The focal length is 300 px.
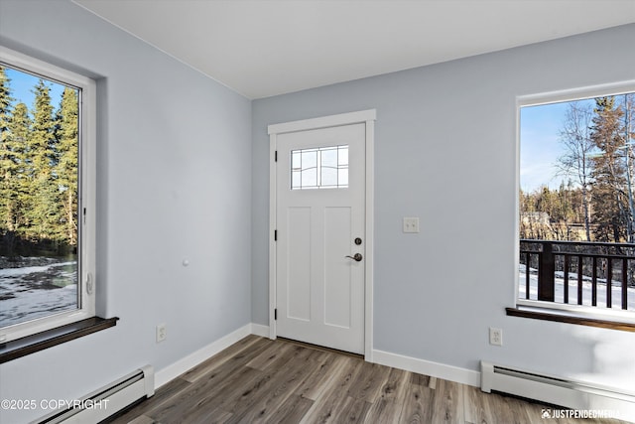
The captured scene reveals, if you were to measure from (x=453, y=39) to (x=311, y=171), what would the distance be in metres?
1.52

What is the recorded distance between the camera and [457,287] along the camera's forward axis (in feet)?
7.53

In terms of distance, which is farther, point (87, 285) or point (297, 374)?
point (297, 374)

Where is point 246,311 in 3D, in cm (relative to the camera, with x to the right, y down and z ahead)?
(-74, 104, 310)

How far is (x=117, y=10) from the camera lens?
1753 millimetres

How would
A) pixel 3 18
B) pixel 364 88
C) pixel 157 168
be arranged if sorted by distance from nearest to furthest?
1. pixel 3 18
2. pixel 157 168
3. pixel 364 88

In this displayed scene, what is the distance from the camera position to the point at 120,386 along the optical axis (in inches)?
73.5

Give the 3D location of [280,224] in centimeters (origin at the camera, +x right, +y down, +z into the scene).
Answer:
(-38, 13, 301)

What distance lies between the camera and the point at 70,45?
1.69 meters

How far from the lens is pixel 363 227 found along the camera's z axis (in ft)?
8.63

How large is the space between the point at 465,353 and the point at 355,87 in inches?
92.7

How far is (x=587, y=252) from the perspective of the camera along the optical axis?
6.81 feet

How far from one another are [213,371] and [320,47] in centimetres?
264

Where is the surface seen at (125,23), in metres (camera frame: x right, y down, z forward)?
(-1.22, -1.20, 1.88)

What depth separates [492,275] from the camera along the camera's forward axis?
220 centimetres

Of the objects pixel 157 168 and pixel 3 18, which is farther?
pixel 157 168

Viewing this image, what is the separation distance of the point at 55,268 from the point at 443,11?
275 cm

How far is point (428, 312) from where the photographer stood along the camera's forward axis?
239 cm

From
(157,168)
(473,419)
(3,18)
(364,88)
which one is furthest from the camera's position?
(364,88)

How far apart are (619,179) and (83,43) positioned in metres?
3.50

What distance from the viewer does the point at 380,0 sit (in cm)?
167

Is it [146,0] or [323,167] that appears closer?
[146,0]

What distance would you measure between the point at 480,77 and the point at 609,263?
5.15 ft
